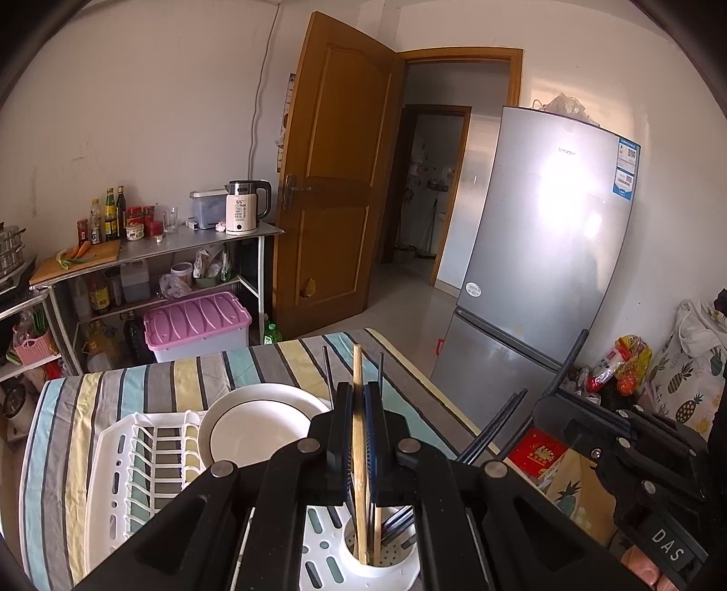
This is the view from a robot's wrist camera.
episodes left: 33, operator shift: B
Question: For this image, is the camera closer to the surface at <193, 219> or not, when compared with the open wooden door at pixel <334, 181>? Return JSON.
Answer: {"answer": true}

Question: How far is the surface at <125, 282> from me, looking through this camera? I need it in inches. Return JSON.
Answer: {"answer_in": 39.4}

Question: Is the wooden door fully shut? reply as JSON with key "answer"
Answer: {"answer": "no"}

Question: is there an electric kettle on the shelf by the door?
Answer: Yes, there is.

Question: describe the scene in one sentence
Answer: A gripper is over a white dish rack holding a plate and chopsticks on a striped tablecloth, in a room with a fridge, a door and a cluttered metal shelf.

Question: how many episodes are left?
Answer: There are 33 episodes left.

